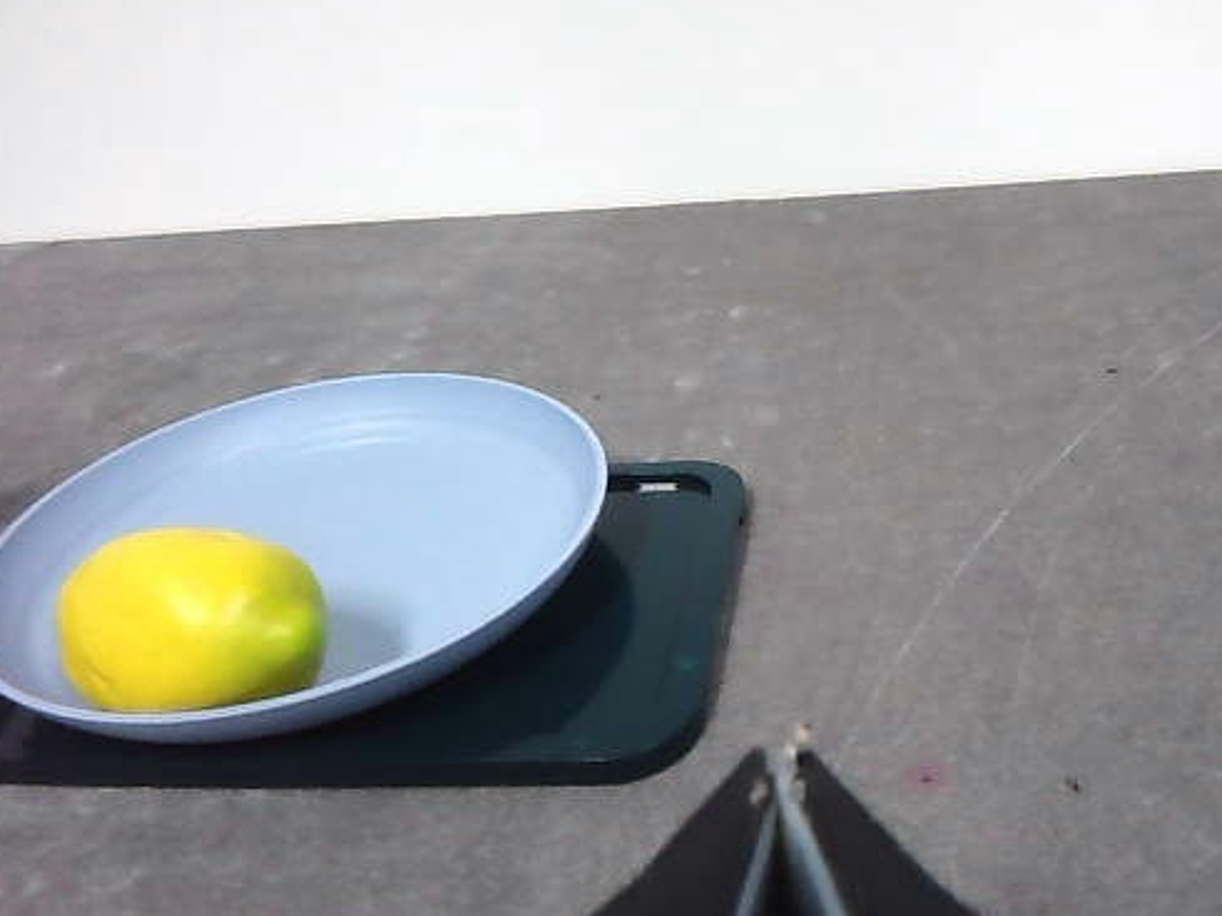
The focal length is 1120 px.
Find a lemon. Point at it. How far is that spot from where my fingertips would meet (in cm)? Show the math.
Where the fingertips would meet: pixel (787, 831), depth ≈ 12.3 cm
Lemon: pixel (175, 616), depth ≈ 28.3 cm
Forward = object depth - fingertip depth = 28.3 - 12.3 = 16.0 cm
Right of the fingertips ≈ -15.2 cm
Down from the fingertips ≈ -1.6 cm
Distance = sqrt(forward^2 + right^2 + down^2) = sqrt(16.0^2 + (-15.2)^2 + (-1.6)^2) = 22.1 cm
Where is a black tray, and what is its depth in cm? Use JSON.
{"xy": [596, 695], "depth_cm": 31.9}
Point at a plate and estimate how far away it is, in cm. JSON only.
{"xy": [441, 496], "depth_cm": 40.3}
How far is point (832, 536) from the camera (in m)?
0.39
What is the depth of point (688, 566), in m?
0.37
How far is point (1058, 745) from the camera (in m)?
0.30
